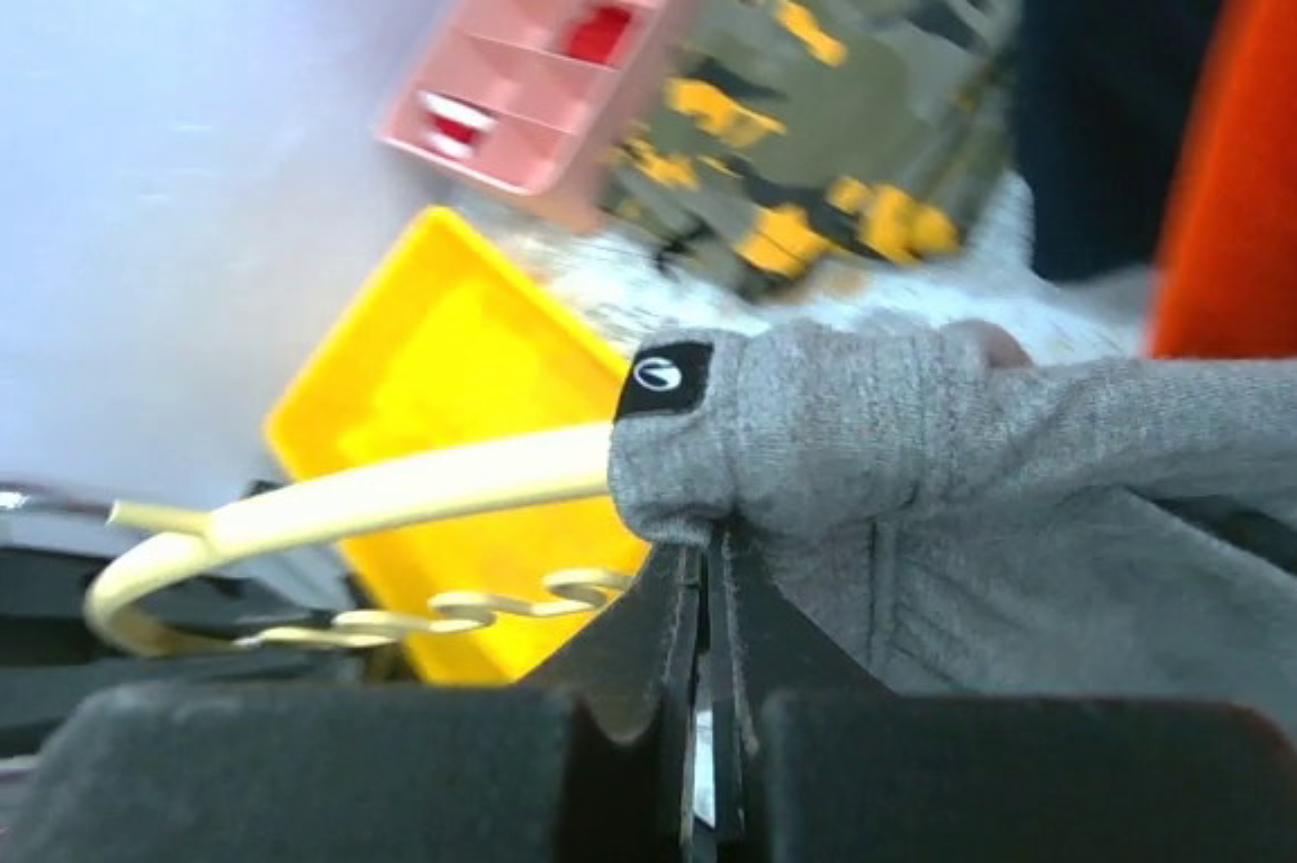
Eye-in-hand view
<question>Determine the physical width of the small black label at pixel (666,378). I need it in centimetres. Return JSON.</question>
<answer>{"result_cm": 1.2}</answer>
